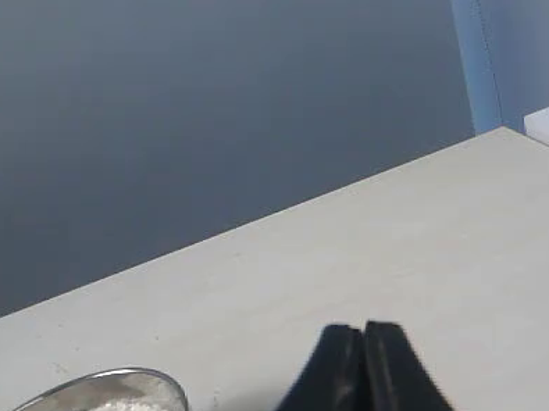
[INFO] planar end effector move to the bowl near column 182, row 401 (centimetres): 9.2 left, 15.5 down
[INFO] end effector to the bowl axial (centimetres): 19.4
